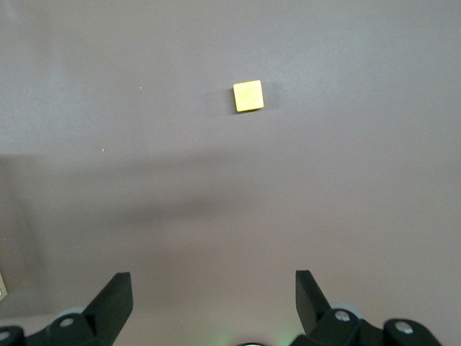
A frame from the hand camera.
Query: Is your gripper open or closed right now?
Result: My gripper is open.
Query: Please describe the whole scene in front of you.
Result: I see a mostly bare, greyish surface with a small yellow block on it near the top of the view. My two black gripper fingers reach in from the bottom corners, and there are soft shadows on the left. A sliver of a pale object is just visible at the left edge.
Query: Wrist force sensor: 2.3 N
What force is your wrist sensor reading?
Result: My wrist force sensor reads 2.3 N.
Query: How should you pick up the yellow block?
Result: Grip opposite sides gently.
Query: Not the length, the width: how wide is the block located at (247, 95)? [centimetres] Return JSON.
Result: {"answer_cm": 5.6}
